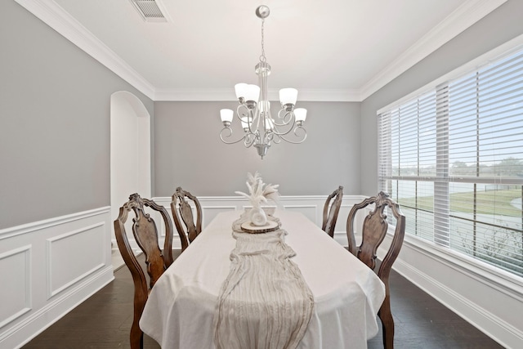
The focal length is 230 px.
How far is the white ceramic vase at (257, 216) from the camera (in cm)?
196.6
